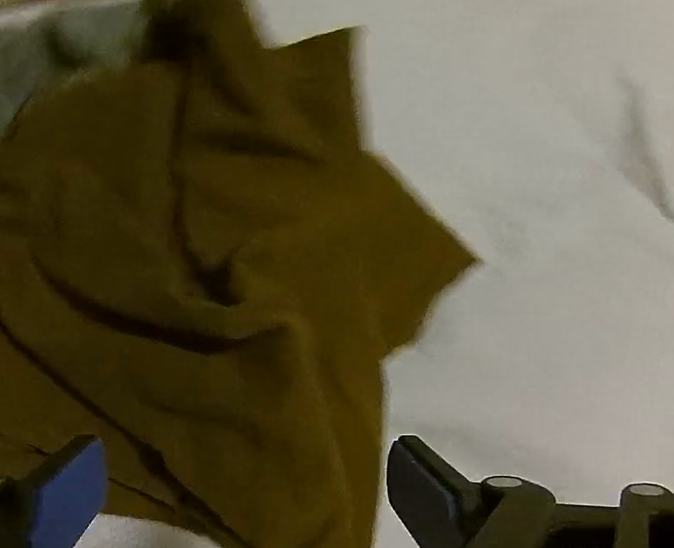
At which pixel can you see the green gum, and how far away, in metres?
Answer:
can't see any green gum
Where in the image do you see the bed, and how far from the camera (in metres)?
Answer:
<640, 236>, 0.412 metres
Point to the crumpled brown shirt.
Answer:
<163, 270>
